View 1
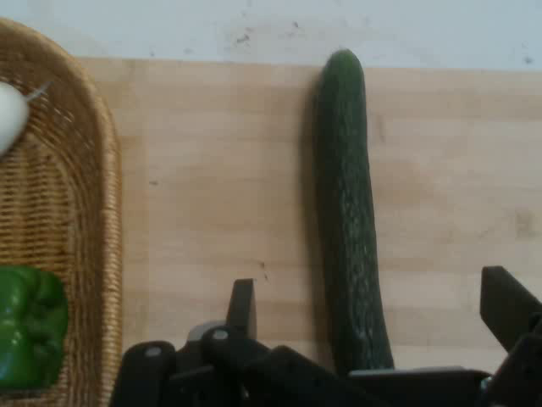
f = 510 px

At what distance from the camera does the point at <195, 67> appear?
about 15.1 inches

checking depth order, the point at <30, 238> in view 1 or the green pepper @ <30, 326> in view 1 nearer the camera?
the green pepper @ <30, 326> in view 1

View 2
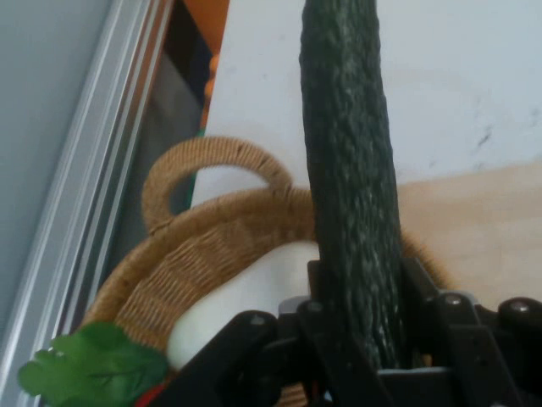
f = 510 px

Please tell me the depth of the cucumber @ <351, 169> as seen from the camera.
about 6.1 inches

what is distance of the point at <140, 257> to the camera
about 14.9 inches

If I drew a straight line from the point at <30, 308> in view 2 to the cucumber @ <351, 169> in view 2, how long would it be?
about 15.6 inches

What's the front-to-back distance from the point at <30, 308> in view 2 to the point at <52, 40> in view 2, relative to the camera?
about 5.1 inches

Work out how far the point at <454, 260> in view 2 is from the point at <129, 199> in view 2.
about 14.6 inches

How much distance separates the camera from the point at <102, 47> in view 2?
about 24.7 inches

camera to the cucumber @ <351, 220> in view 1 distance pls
about 12.0 inches

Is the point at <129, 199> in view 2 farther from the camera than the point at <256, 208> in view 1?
yes

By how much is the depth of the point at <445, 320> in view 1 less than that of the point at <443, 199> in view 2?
2.6 inches

